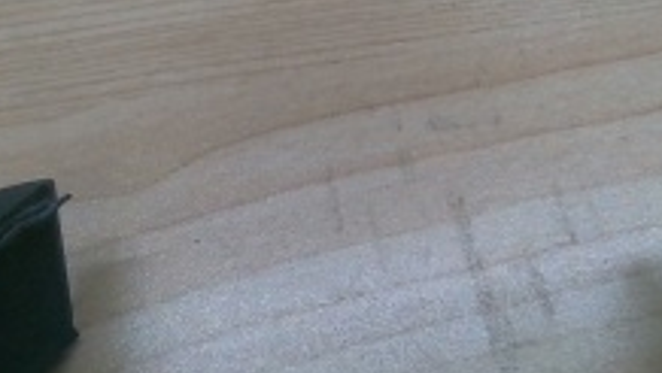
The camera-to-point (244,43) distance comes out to 120 mm.
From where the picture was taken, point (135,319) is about 99 mm away.
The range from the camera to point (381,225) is 106 mm.
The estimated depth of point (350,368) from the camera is 97 mm.
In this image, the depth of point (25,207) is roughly 77 mm.
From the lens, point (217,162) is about 110 mm away.
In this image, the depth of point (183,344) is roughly 98 mm.
